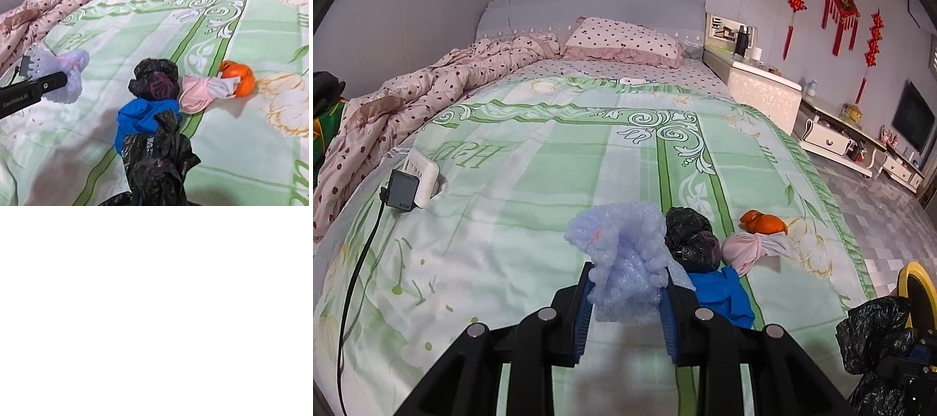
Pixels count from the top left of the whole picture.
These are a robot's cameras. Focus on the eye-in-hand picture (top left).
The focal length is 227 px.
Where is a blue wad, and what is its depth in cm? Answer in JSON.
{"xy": [142, 116], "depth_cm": 27.8}
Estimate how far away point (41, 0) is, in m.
1.04
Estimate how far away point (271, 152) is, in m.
0.22
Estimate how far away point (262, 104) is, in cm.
26.4
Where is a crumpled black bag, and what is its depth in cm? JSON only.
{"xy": [157, 166], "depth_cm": 11.5}
